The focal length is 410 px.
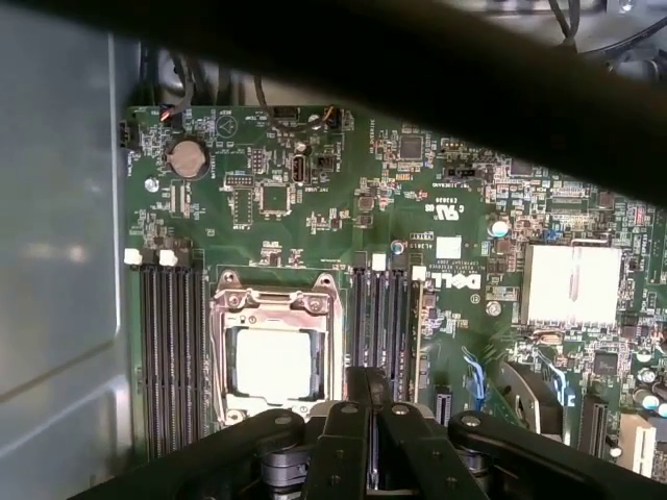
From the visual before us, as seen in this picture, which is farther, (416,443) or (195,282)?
(195,282)

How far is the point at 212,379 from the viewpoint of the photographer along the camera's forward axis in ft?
0.799

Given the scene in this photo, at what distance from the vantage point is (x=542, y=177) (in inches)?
8.47

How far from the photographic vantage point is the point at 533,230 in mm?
218

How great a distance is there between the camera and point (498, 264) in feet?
0.725

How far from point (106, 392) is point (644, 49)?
341 millimetres

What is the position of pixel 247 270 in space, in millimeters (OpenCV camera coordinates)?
(-49, 9, 234)

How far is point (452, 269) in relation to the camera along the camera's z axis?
22.4 centimetres

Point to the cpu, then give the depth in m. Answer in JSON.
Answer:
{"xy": [273, 365], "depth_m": 0.231}

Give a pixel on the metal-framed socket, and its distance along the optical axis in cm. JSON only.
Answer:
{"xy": [224, 313], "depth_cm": 23.3}

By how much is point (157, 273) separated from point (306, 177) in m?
0.101

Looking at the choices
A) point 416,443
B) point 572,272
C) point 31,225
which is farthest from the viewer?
point 572,272

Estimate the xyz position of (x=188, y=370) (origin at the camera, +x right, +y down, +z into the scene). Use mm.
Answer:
(-87, 69, 244)

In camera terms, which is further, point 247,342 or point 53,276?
point 247,342

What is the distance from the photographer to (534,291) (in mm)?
210

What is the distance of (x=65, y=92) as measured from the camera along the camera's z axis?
19.1 cm

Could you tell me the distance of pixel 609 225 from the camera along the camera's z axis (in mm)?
214

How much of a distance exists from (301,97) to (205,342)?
151mm

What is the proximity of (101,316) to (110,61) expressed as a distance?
5.48 inches
